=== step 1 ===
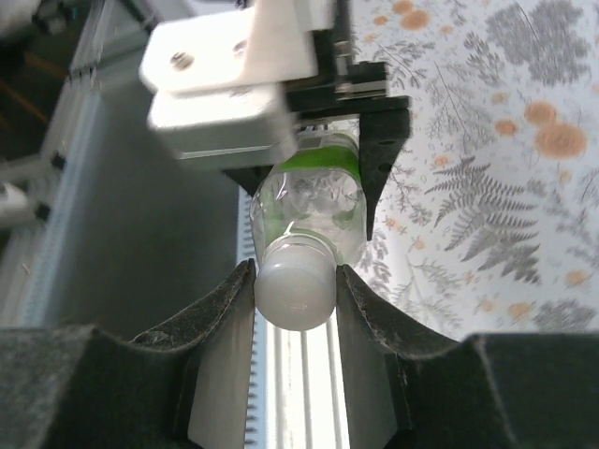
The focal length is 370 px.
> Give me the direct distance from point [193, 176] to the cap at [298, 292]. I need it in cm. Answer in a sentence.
The real-world distance between point [193, 176] and the cap at [298, 292] is approximately 47.1 centimeters.
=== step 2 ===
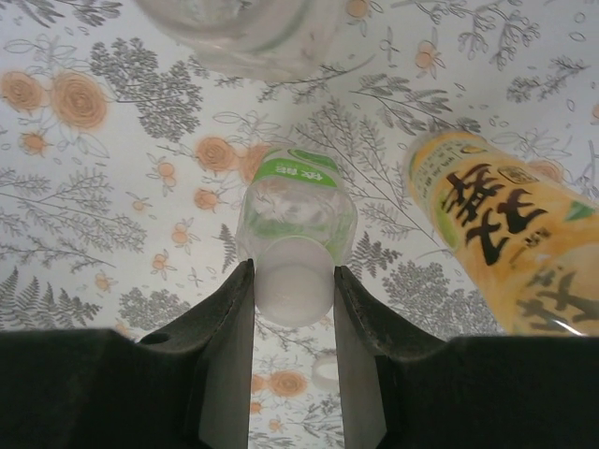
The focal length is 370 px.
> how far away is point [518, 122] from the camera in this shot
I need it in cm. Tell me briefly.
The distance between the lens and point [518, 122] is 27.2 centimeters.
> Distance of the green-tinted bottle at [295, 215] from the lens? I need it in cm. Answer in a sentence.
From the lens, the green-tinted bottle at [295, 215] is about 16.3 centimeters away.
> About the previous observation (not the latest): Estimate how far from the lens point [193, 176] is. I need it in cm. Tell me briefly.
Measured from the camera, point [193, 176] is 56.9 centimeters away.
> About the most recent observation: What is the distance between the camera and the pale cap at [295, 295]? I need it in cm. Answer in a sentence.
The z-distance from the camera to the pale cap at [295, 295] is 14.2 centimeters.
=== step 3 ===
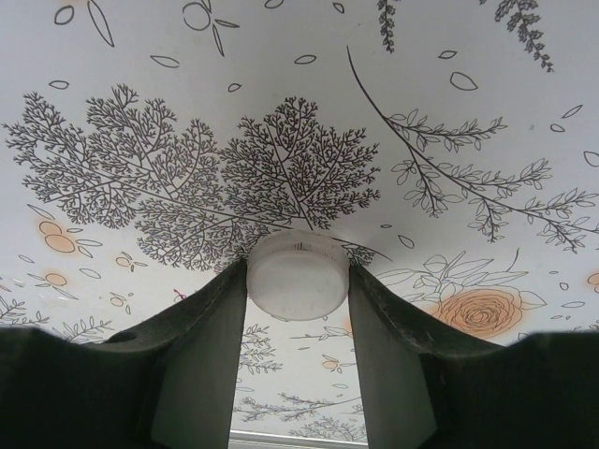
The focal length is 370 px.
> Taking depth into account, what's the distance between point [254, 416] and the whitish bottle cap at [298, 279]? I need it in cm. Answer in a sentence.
Between point [254, 416] and the whitish bottle cap at [298, 279], the distance is 14.9 centimeters.
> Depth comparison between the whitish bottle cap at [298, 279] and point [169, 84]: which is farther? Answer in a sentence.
Between the whitish bottle cap at [298, 279] and point [169, 84], the greater distance from the camera belongs to the whitish bottle cap at [298, 279].
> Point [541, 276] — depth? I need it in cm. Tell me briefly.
Point [541, 276] has a depth from the camera of 14.7 centimeters.
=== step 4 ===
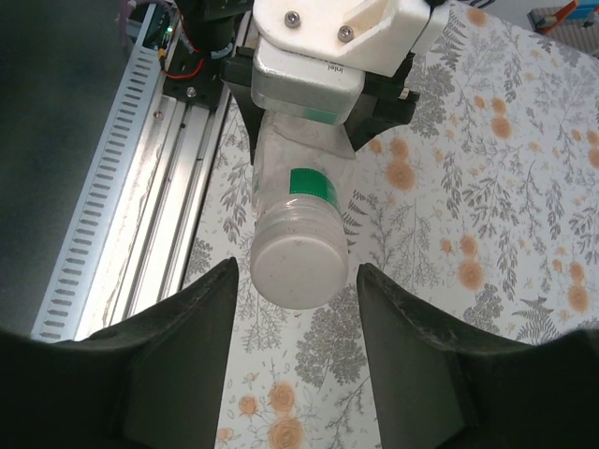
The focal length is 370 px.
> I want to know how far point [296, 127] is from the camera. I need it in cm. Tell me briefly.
The range from the camera to point [296, 127] is 20.3 centimeters.
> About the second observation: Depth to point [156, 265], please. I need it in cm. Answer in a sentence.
The estimated depth of point [156, 265] from the camera is 33.2 centimeters.
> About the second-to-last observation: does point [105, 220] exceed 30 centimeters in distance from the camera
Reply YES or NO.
NO
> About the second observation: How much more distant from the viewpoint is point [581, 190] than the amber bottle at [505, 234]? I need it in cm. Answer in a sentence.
With the amber bottle at [505, 234] set to zero depth, point [581, 190] sits at 14.5 centimeters.
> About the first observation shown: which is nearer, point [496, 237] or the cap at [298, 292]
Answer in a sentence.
Between point [496, 237] and the cap at [298, 292], the one that comes first in depth is the cap at [298, 292].
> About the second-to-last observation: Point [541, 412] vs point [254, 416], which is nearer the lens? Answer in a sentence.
Between point [541, 412] and point [254, 416], the one more in the foreground is point [541, 412].
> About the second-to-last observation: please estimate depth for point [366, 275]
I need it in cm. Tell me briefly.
Measured from the camera, point [366, 275] is 12.6 centimeters away.
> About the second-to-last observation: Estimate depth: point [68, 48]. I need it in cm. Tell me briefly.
Along the camera's viewing axis, point [68, 48] is 9.9 centimeters out.
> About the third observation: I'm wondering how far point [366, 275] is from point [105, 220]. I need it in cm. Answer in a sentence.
The segment joining point [105, 220] and point [366, 275] has a length of 9.8 centimeters.
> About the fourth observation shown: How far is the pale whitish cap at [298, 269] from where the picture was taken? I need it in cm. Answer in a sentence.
Along the camera's viewing axis, the pale whitish cap at [298, 269] is 14.4 centimeters out.
